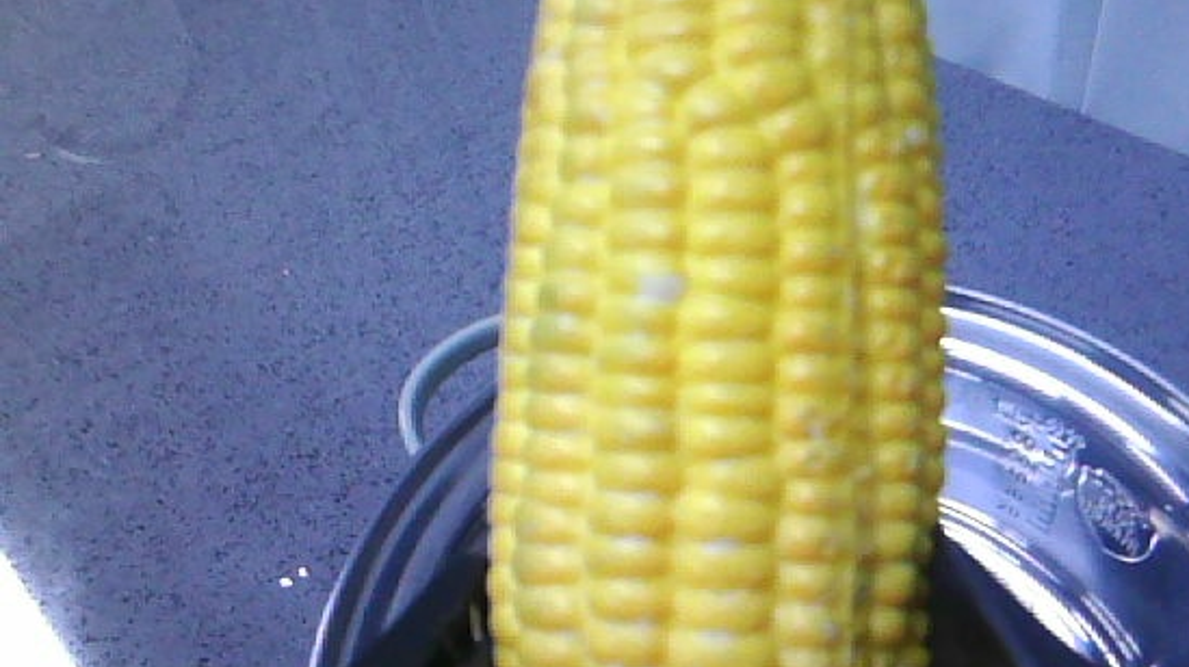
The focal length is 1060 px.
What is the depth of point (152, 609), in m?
0.420
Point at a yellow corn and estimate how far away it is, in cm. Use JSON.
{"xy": [720, 434], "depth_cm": 9.1}
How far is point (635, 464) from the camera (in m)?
0.091
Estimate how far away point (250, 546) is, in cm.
43.7
